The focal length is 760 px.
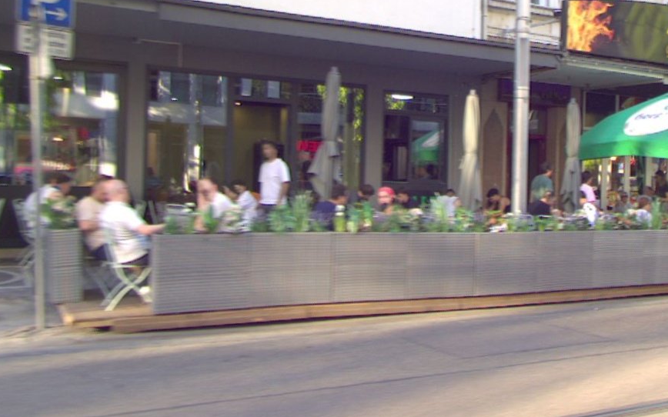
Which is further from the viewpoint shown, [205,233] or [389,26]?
[389,26]

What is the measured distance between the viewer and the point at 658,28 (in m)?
14.4

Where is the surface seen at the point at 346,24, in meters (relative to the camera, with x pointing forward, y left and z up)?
(11.58, -0.20, 2.73)

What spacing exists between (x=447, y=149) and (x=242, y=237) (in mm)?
8128

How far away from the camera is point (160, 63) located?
13.0m

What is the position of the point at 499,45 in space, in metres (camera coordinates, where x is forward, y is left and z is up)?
(12.88, -2.88, 2.72)

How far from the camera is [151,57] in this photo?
1283 cm

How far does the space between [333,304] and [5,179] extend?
635 cm

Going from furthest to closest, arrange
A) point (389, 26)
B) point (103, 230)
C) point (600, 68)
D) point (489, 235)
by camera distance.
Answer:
point (600, 68), point (389, 26), point (489, 235), point (103, 230)

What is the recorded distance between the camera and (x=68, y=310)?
25.3 ft

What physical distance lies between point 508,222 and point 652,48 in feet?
23.2

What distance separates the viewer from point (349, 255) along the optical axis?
8.51m

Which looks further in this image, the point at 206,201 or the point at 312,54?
the point at 312,54

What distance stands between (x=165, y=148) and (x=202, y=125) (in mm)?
1071

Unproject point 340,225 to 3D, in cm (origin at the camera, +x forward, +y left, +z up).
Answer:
(852, -8, -19)

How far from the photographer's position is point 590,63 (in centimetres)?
1386

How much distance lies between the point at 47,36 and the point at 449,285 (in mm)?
5450

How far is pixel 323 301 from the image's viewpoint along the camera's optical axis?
8.47m

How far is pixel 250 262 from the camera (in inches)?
316

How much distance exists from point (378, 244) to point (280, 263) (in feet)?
3.82

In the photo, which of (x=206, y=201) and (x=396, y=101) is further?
(x=396, y=101)

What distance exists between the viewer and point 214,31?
12.2 metres

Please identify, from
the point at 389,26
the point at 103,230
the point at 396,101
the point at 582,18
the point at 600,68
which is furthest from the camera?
the point at 396,101
